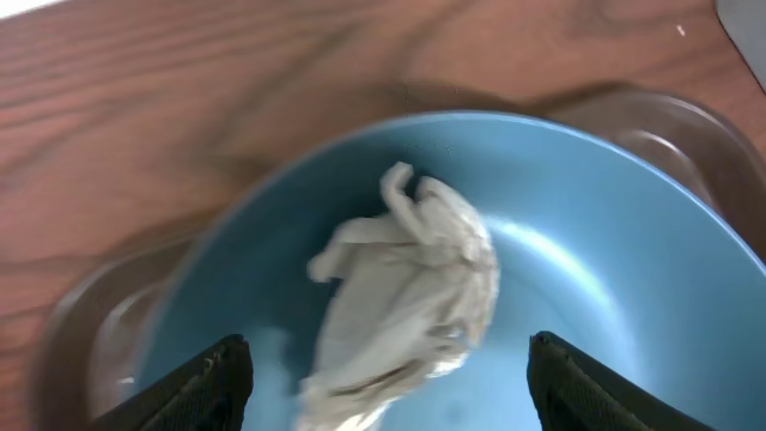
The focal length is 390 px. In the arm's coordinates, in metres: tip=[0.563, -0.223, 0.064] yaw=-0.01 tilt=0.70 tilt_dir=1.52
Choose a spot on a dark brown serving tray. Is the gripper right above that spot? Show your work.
Dark brown serving tray: at (668, 131)
Going straight down, the gripper lands at: (379, 345)
Offset right in the image ≈ 0.131 m
Offset up in the image ≈ 0.091 m
Image right, in the arm's axes = (cos(yaw), sin(yaw)) = (cos(-0.01), sin(-0.01)) = (1.000, -0.010)
Image up, in the arm's axes = (-sin(yaw), cos(yaw)) = (0.010, 1.000)
Move = offset right · image right + offset up · image up = 0.131 · (1.000, -0.010) + 0.091 · (0.010, 1.000) = (0.132, 0.090) m
New position = tip + move = (0.563, -0.223) + (0.132, 0.090) = (0.695, -0.133) m
Distance to move = √(0.132² + 0.090²) = 0.160 m
Lined up (within 0.02 m)? 0.160 ≥ 0.02, so no
